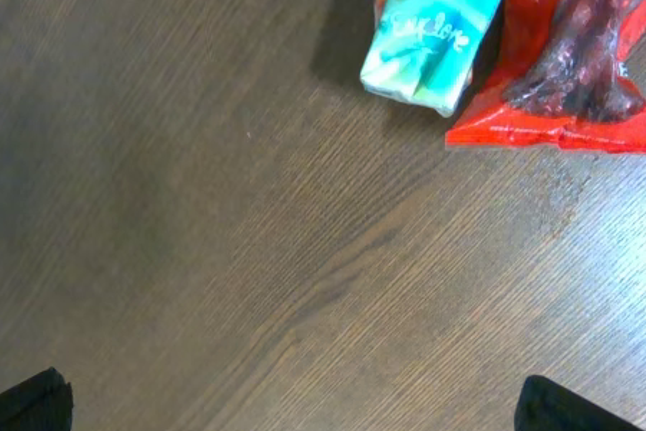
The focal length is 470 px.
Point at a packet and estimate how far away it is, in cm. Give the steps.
Location: (437, 7)
Edges: (376, 11), (480, 44)
Size in pixels = sqrt((480 - 376)**2 + (44 - 11)**2) = 109 px
True size ~ 5.6 cm
Depth = focal length * true size / size in pixels = 470 * 5.6 / 109 = 24.1 cm
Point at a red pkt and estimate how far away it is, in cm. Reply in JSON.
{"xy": [559, 98], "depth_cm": 22.1}
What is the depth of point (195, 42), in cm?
31.5
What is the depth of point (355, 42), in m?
0.292
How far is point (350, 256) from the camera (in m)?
0.306
